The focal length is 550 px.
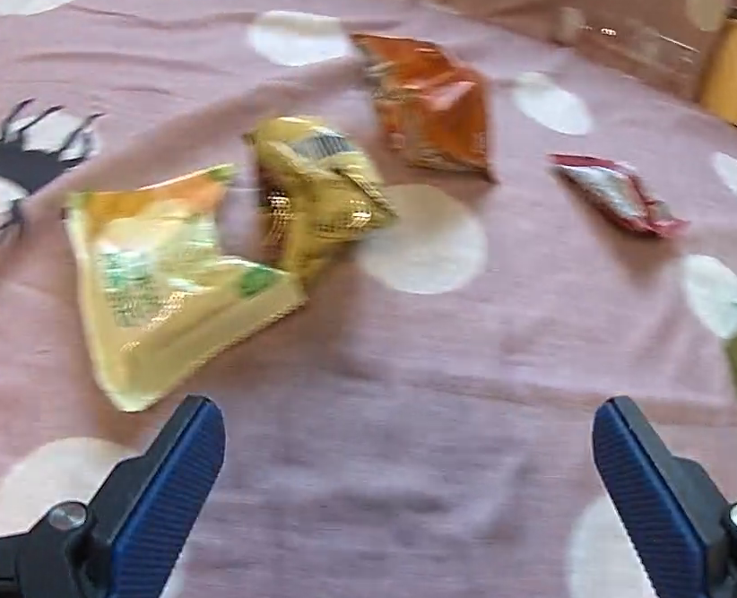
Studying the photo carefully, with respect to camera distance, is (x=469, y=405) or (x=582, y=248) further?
(x=582, y=248)

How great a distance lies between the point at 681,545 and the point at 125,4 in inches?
16.23

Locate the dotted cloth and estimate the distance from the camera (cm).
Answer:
(414,570), 17.3 cm

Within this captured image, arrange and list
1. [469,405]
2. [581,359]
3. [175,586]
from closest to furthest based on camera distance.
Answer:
[175,586] < [469,405] < [581,359]

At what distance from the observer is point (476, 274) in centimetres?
26.4

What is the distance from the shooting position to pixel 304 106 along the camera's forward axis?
0.989ft

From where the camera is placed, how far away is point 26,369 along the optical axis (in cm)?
17.5

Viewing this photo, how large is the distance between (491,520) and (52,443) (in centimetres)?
16.0

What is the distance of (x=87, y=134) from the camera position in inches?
9.71

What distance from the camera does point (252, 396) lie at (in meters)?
0.199

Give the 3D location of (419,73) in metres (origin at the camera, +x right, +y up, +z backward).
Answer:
(0.026, 0.121, -0.279)

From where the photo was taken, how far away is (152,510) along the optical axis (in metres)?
0.082

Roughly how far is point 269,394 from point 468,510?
3.36 inches

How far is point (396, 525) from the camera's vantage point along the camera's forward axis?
182 millimetres

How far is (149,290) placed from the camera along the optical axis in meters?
0.184

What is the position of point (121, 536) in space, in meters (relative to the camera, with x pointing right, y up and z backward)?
(-0.038, -0.036, -0.072)

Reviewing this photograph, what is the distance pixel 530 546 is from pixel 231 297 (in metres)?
0.143

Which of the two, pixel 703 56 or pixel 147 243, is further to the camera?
pixel 703 56
